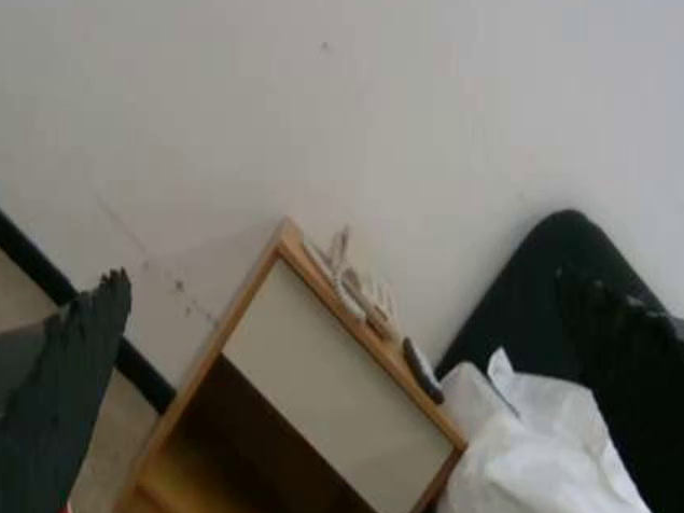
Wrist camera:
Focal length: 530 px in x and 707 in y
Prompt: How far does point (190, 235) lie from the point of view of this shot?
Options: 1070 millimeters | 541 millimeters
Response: 1070 millimeters

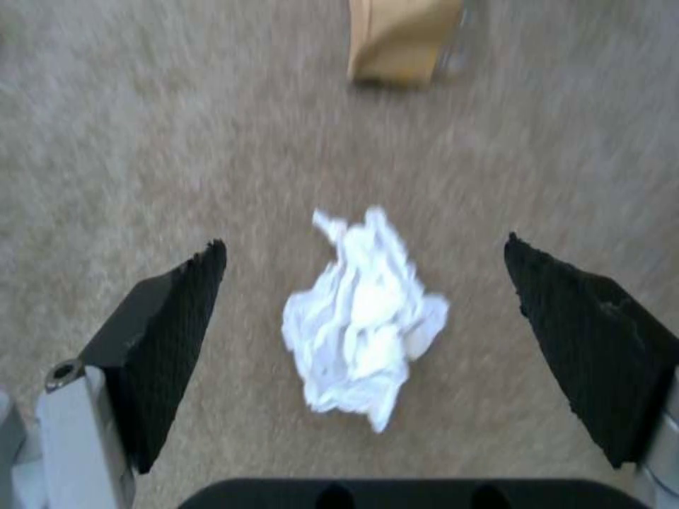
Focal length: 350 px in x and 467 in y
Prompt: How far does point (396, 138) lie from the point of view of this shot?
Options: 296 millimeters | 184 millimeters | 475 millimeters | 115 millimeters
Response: 296 millimeters

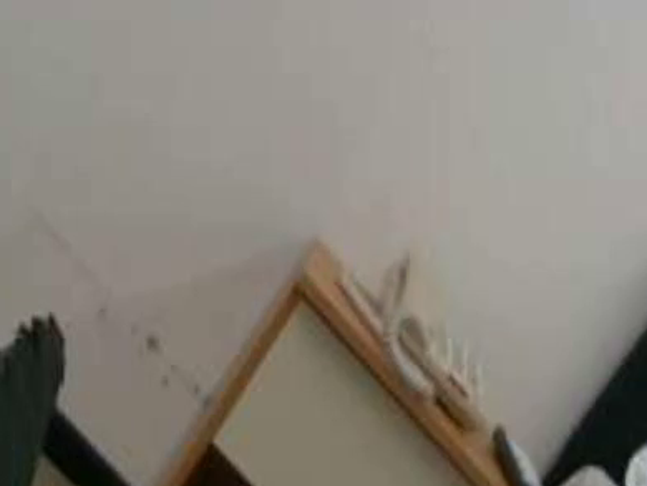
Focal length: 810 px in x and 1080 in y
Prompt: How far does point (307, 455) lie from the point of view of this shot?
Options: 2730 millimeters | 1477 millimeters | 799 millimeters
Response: 799 millimeters

